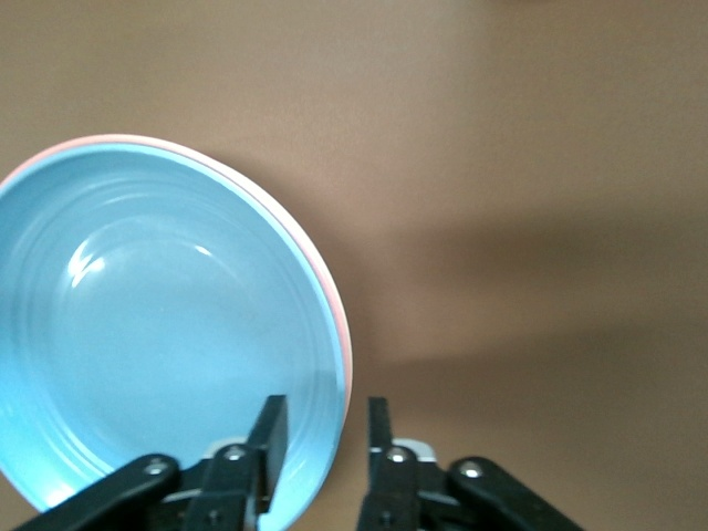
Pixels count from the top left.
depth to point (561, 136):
0.187 m
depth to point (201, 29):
0.205 m
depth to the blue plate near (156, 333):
0.223 m
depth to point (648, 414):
0.199 m
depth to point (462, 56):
0.188 m
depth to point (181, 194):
0.197 m
